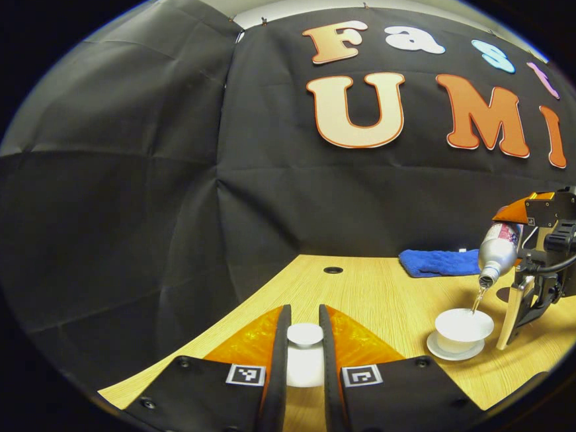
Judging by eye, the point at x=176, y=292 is 49.9 centimetres from the camera.
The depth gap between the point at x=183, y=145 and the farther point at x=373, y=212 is 11.9 centimetres.
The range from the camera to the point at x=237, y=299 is 80.0 centimetres.
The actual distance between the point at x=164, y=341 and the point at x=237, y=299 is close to 41.0 centimetres.
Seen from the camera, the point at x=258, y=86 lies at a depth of 65.6 centimetres.
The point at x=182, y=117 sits 50.2 centimetres from the camera.
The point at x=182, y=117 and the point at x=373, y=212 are 68.2 centimetres apart.
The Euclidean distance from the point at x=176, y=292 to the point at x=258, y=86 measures 83.3 centimetres.
